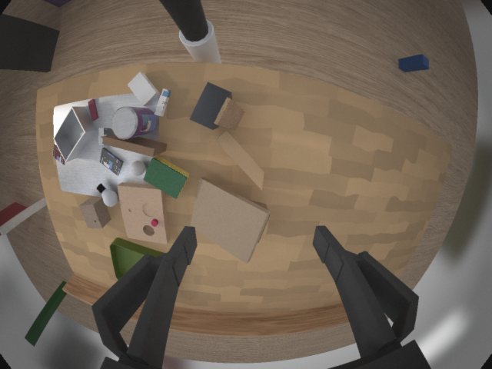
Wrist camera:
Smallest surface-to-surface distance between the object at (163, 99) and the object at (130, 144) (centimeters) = 6.8
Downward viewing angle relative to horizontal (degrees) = 70
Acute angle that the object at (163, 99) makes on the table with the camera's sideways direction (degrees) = 68
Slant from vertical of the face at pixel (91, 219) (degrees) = 89
